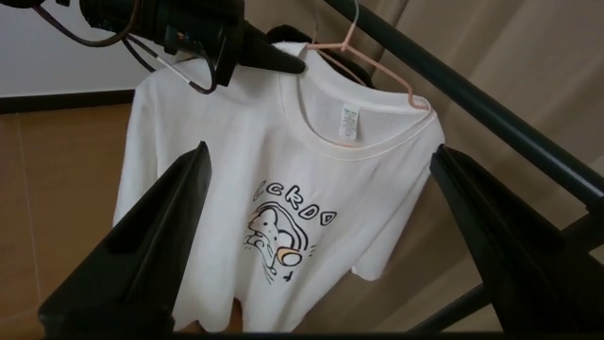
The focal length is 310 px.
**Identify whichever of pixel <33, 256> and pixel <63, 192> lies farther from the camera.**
Pixel <63, 192>.

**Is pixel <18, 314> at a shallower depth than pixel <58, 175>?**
Yes.

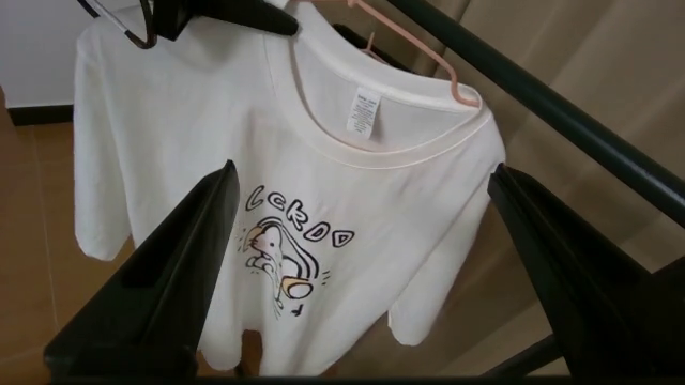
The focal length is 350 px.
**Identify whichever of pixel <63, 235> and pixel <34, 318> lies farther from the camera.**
Pixel <63, 235>.

